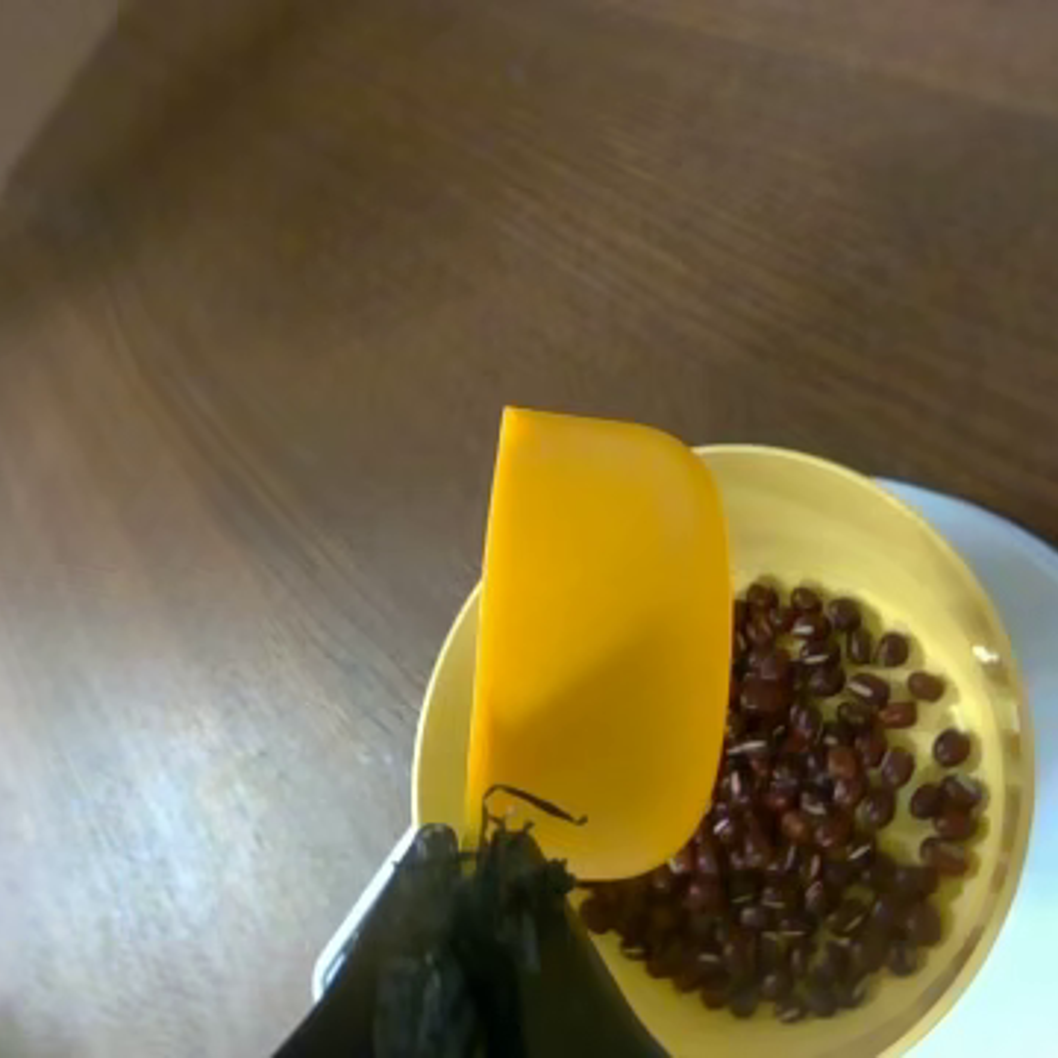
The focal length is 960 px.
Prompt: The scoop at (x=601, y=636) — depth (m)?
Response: 0.118 metres

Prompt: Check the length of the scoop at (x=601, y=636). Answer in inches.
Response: 2.4 inches

